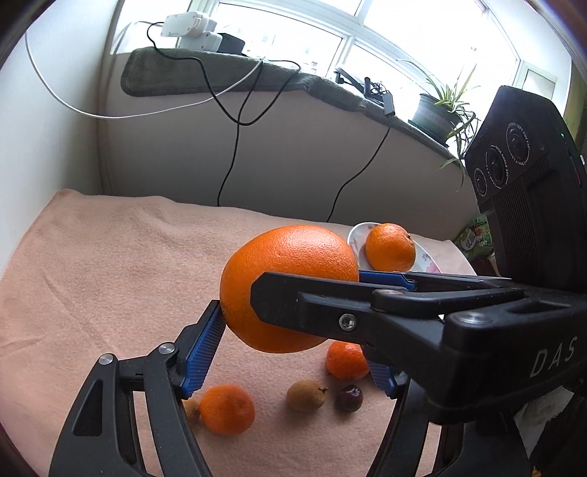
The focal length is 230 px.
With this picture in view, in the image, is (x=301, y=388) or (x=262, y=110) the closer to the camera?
(x=301, y=388)

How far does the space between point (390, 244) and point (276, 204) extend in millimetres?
260

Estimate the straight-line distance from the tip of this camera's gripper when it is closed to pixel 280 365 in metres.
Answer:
0.072

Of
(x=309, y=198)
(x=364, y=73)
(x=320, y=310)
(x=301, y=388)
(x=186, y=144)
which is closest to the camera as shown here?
(x=320, y=310)

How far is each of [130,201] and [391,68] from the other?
4.503 feet

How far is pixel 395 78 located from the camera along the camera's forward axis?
0.926m

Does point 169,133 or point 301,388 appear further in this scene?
point 169,133

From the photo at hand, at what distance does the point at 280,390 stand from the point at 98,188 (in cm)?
46.4

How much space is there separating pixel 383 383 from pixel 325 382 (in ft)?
0.380

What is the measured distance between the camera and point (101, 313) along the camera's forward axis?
132 mm

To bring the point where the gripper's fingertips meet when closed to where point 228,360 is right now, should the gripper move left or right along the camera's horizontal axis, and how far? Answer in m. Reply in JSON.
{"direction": "left", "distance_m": 0.046}

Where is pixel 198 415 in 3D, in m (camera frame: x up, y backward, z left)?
(-0.114, -0.109, 0.060)

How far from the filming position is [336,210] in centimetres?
50.0

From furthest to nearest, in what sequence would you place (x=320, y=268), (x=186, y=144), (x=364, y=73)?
(x=364, y=73)
(x=186, y=144)
(x=320, y=268)

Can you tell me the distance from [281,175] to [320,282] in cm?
36.7

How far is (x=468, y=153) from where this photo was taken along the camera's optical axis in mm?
105

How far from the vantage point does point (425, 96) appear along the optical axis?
1.448 ft

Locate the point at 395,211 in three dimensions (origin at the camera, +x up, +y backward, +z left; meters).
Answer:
(0.087, -0.557, -0.287)

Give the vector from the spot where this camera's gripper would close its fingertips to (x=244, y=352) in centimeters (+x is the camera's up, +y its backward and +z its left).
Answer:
(-5.1, -3.2, 3.5)

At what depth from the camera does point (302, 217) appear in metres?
0.489

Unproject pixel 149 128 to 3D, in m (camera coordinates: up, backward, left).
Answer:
(0.193, -0.288, 0.234)

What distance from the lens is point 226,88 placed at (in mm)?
276

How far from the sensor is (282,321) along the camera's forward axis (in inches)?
2.87

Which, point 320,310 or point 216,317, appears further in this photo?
point 216,317

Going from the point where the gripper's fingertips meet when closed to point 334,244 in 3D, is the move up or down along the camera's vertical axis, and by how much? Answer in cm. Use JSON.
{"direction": "up", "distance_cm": 3.5}

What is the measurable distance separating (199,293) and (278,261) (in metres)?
0.122

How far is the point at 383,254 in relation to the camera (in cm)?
25.3
